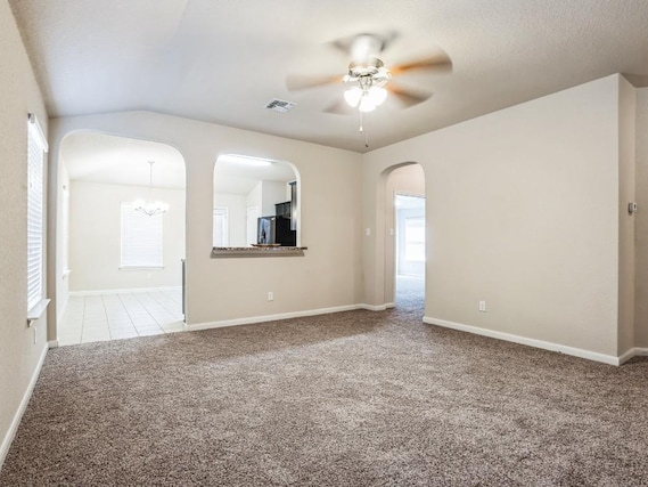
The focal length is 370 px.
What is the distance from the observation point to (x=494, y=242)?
4.14 meters

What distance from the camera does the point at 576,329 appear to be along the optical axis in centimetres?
345

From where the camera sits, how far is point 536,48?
276cm

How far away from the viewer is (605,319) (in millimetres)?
3270

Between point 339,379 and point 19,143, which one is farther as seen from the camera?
point 339,379

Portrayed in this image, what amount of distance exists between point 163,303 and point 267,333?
3.13 metres

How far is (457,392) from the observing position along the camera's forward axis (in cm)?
259

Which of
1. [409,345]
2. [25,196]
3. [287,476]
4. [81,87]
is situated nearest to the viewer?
[287,476]

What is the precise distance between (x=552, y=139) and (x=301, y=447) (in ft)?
11.7

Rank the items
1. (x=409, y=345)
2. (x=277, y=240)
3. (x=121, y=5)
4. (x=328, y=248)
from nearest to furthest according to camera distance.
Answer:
(x=121, y=5), (x=409, y=345), (x=328, y=248), (x=277, y=240)

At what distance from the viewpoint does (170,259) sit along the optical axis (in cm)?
866

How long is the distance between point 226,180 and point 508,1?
715cm

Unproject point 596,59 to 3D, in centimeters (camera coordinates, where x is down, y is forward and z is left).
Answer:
(-144, 294, -214)

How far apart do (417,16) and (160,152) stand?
4.80 meters

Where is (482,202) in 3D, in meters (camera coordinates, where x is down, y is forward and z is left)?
(-0.47, 4.25, -1.81)

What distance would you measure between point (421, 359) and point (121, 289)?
7.09m

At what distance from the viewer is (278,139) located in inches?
199

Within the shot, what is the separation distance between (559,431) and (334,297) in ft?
12.4

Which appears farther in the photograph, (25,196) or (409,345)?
(409,345)

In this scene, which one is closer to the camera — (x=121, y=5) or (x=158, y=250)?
(x=121, y=5)

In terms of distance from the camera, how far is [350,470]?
66.9 inches

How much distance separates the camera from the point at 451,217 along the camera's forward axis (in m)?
4.59

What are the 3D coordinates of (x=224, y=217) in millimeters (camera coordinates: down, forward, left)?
(-672, 9449, 2551)
